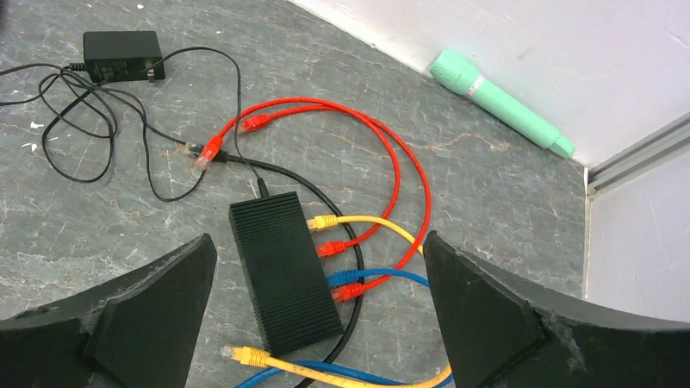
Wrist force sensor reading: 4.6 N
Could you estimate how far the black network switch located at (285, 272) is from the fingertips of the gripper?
~18.6 cm

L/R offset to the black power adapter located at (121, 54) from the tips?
20.5 cm to the left

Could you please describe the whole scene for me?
A black ridged box sits on a grey, marbled surface with red, yellow, blue and black cables around it. A black power adapter with a thin cord lies at the upper left, and a mint-green microphone-shaped object rests near a white wall at the upper right. Two dark gripper fingers reach in from the lower left and lower right.

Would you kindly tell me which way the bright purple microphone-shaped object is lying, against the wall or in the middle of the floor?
It's mint green, not purple, and lies by the wall.

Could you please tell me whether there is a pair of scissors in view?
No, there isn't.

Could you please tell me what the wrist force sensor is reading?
The wrist force sensor is reading 4.6 N.

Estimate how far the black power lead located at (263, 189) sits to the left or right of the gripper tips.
5.8 cm to the left

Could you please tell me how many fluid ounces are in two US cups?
There are 16 US fluid ounces in two US cups.

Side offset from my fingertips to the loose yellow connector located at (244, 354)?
6.0 cm to the left

